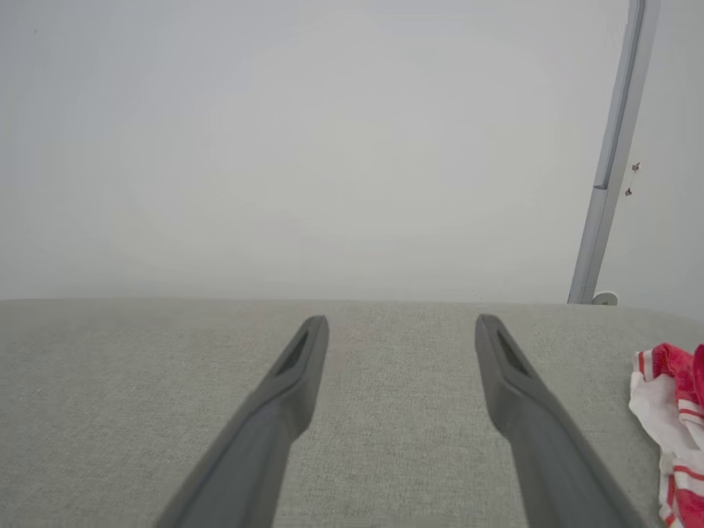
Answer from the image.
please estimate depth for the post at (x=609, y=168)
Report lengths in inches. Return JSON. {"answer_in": 19.6}
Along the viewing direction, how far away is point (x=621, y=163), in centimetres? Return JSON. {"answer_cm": 49.3}
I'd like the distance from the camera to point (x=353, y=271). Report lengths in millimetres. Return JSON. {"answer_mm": 624}
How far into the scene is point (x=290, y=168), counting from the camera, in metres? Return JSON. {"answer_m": 0.566}
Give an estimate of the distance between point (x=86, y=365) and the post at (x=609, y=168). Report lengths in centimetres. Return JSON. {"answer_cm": 68.9}
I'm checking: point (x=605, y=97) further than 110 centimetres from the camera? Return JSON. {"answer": false}
